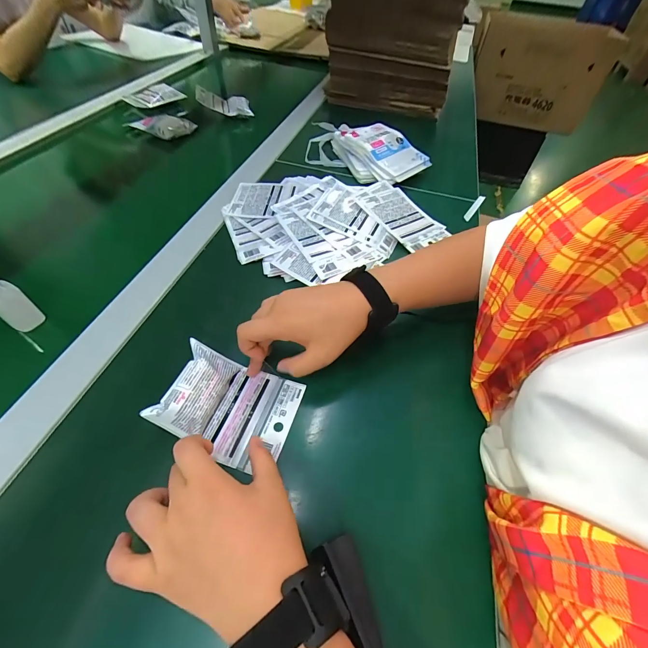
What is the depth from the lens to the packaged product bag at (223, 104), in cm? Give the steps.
Opposite edges: (195, 97), (253, 112)
Actual span across the line of sight ≈ 14.1 cm
Apparent span = √((253 - 195)² + (112 - 97)²) = 60 px
Focal length ≈ 320 px
Depth = focal length × actual span / apparent span = 320 × 14.1 / 60 = 75.2 cm
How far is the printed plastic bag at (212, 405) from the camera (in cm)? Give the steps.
Opposite edges: (149, 406), (276, 460)
Actual span across the line of sight ≈ 13.3 cm
Apparent span = √((276 - 149)² + (460 - 406)²) = 138 px
Depth = focal length × actual span / apparent span = 320 × 13.3 / 138 = 30.8 cm
